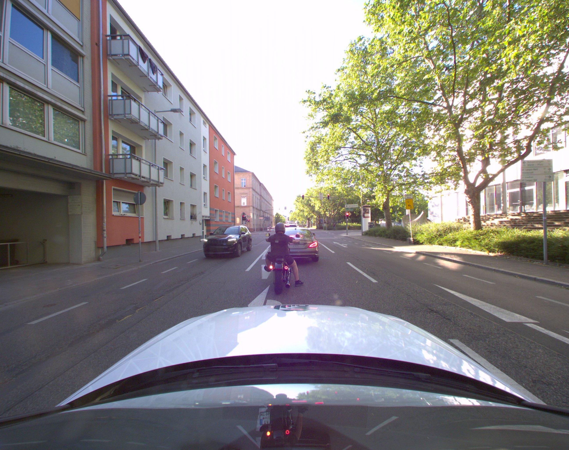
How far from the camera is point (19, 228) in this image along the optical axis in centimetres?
910

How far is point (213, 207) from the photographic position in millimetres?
23138

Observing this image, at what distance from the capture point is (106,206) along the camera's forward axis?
982cm

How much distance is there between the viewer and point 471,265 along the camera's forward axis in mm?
7953

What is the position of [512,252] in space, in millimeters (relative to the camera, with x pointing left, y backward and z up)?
(-9053, -8588, -1157)

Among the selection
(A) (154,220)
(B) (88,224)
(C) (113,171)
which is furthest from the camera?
(A) (154,220)

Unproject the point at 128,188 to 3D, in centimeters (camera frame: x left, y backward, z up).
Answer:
(838, -1117, 181)

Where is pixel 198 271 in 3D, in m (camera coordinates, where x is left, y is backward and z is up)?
(3.22, -7.64, -1.68)

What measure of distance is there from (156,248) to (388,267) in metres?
12.9

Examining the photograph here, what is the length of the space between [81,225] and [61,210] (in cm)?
121

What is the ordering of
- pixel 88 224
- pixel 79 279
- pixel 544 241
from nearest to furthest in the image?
pixel 79 279
pixel 544 241
pixel 88 224

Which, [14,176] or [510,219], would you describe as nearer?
[14,176]

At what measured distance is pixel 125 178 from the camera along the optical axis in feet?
34.3

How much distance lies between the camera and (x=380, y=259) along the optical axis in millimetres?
9366

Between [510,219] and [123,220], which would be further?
[510,219]

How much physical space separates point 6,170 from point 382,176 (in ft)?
69.2

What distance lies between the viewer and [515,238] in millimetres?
8654

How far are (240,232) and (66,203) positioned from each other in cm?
769

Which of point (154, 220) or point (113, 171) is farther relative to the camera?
point (154, 220)

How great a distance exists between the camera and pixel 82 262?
29.1ft

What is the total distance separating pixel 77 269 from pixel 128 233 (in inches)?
131

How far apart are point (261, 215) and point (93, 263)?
52.2 meters

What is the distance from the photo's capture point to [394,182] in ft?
71.6
